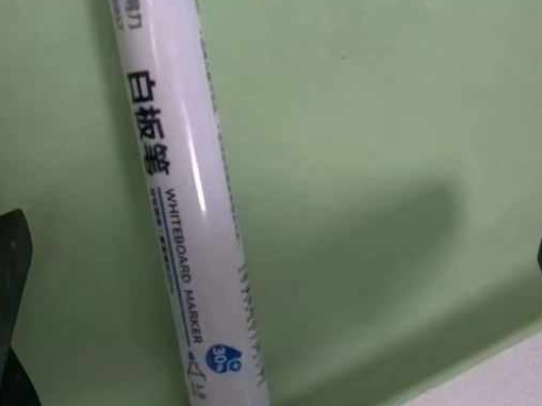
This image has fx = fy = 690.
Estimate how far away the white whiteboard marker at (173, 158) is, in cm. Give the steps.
Actual span ≈ 1.4 cm
Opposite edges: (144, 165), (221, 149)
Apparent span = √((221 − 144)² + (165 − 149)²) = 79 px
Depth = focal length × actual span / apparent span = 690 × 1.4 / 79 = 12.2 cm
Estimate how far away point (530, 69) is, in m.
0.141
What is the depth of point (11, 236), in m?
0.115
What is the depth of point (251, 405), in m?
0.138
